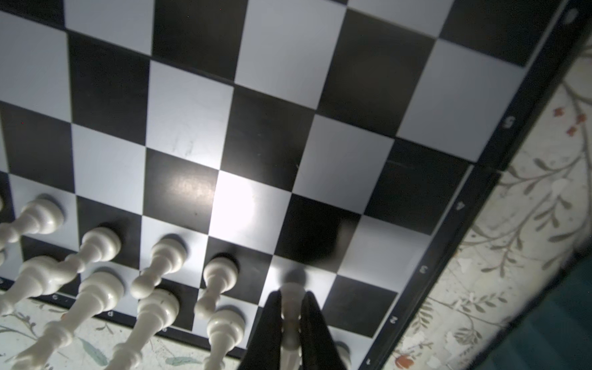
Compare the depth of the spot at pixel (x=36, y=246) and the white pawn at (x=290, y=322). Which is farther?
spot at pixel (x=36, y=246)
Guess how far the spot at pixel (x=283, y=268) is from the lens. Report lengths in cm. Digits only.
11.0
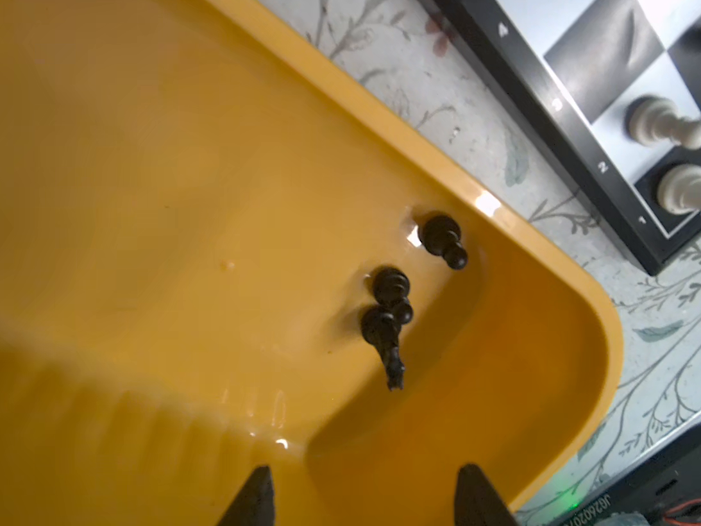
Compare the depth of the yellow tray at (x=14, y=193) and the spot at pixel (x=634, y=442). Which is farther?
spot at pixel (x=634, y=442)
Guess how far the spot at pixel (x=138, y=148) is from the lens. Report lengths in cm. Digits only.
14.7
